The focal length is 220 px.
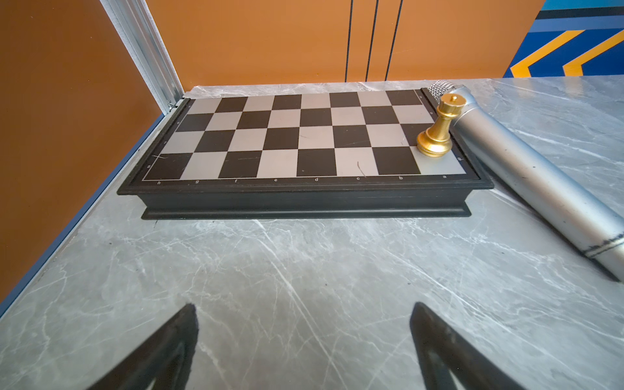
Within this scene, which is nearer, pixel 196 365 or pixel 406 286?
pixel 196 365

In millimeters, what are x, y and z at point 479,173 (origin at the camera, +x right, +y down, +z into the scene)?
(145, -13, 181)

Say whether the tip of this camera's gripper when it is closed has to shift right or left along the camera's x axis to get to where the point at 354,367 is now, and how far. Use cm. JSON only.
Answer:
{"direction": "right", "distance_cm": 3.2}

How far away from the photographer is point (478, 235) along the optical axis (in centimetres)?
18.8

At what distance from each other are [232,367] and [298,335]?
45mm

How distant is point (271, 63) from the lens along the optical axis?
39.6 centimetres

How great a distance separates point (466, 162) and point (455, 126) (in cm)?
7.8

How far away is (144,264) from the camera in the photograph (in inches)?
7.46

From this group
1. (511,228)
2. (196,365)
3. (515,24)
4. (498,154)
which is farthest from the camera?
(515,24)

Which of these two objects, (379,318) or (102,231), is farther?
(102,231)

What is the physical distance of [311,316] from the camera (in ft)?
0.514

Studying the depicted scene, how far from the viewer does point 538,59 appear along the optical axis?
36.8cm

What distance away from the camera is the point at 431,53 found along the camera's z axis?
14.60 inches

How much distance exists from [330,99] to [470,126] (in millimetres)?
156

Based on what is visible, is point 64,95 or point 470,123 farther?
point 64,95

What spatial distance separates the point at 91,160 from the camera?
0.292 meters

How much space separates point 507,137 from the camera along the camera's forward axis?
0.214m

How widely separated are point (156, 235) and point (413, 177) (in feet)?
0.783

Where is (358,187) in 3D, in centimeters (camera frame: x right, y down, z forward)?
(4.6, -0.3, 18.3)

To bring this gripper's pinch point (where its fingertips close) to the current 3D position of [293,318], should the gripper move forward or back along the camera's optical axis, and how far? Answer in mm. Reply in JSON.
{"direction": "forward", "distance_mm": 62}

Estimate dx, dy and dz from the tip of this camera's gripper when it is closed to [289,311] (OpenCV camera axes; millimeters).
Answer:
(-10, 32, 66)

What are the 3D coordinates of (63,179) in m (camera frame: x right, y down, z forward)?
(-0.286, -0.012, 0.260)

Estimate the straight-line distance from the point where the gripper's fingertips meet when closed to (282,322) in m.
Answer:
0.073

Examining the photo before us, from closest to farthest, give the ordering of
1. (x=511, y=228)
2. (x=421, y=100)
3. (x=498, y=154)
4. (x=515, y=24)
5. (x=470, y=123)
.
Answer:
(x=511, y=228) < (x=498, y=154) < (x=470, y=123) < (x=421, y=100) < (x=515, y=24)

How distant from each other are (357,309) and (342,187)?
87 mm

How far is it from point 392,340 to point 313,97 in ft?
0.814

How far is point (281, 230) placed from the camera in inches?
8.00
